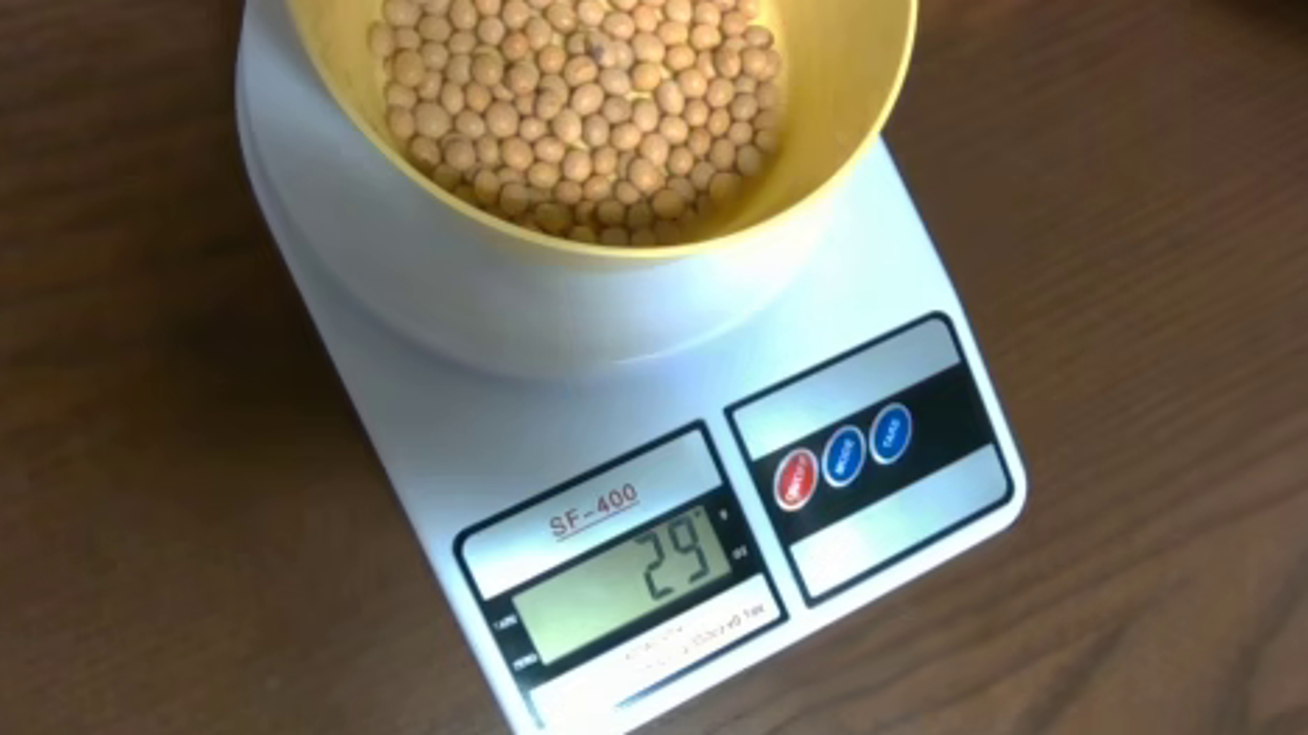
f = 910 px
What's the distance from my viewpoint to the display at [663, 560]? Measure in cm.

It's about 22.5 centimeters away.

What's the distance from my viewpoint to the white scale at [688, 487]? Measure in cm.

It's about 22.6 centimeters away.

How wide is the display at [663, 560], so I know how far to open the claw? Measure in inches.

About 0.7 inches.

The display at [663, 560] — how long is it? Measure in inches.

Roughly 2.1 inches at its longest.

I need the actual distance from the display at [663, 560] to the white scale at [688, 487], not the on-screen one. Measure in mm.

It comes to 19 millimeters.

